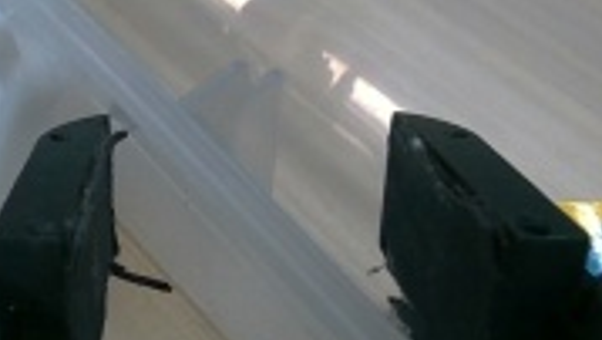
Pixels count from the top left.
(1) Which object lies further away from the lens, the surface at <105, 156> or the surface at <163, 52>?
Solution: The surface at <163, 52>
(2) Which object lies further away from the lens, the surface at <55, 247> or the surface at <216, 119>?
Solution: The surface at <216, 119>
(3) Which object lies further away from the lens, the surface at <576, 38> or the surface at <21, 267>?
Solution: The surface at <576, 38>
